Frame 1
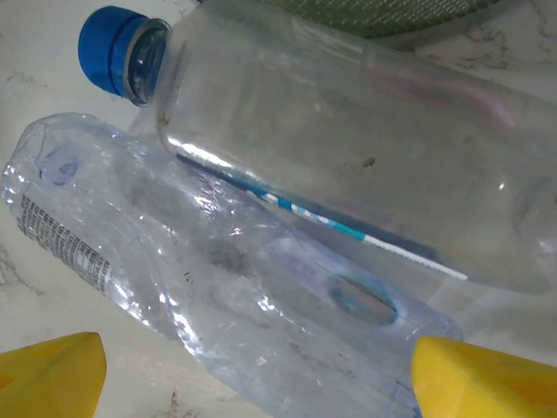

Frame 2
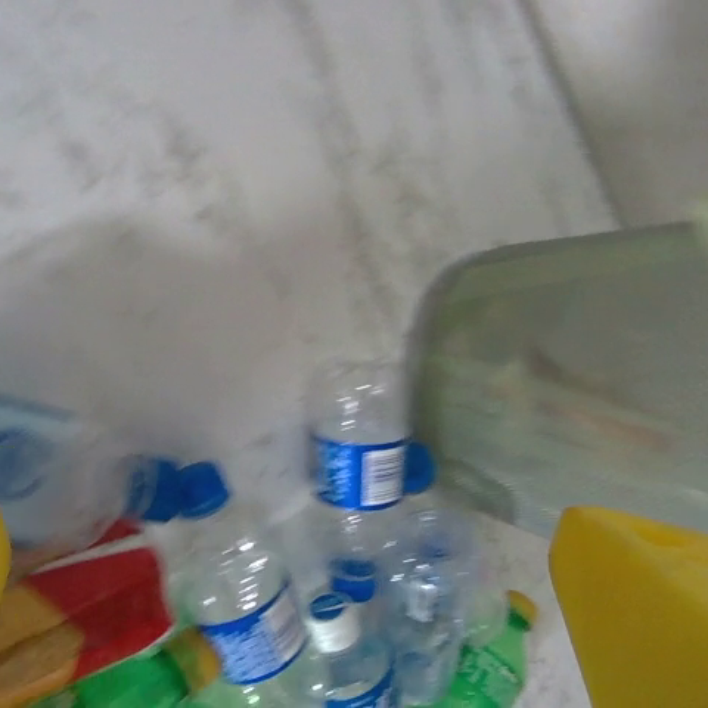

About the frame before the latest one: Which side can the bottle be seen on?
right
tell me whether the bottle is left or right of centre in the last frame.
left
